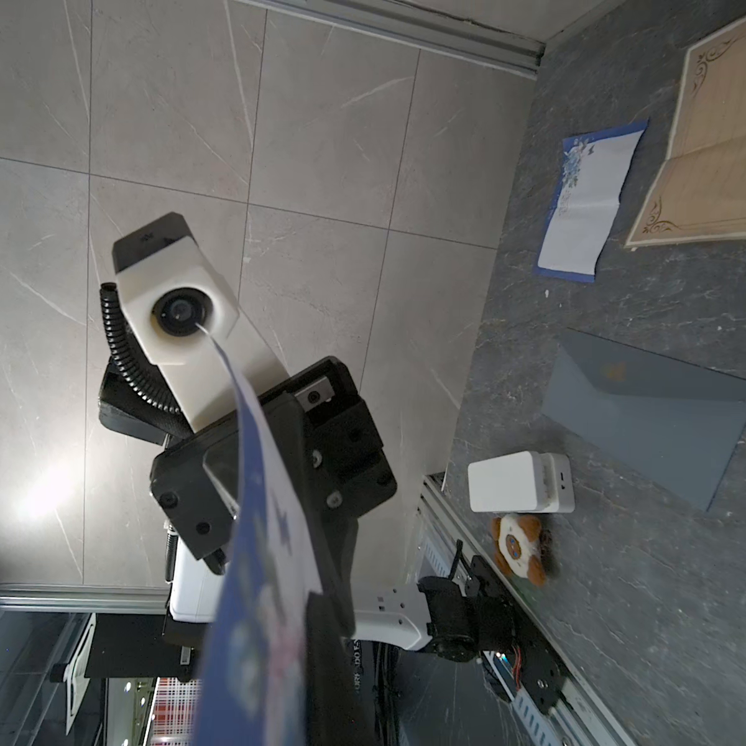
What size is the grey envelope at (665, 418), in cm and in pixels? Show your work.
Real size ≈ 20.4 cm
Edges: (553, 370), (733, 448)
Size in the image = √((733 − 553)² + (448 − 370)²) = 196 px
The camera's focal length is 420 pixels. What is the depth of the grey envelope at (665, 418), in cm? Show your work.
Distance = focal length × real size / size in the image = 420 × 20.4 / 196 = 43.7 cm
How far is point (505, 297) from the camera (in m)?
0.670
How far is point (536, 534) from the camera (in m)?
0.525
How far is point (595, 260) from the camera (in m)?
0.500
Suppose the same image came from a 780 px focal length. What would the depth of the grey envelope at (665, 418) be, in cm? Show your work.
Distance = focal length × real size / size in the image = 780 × 20.4 / 196 = 81.2 cm
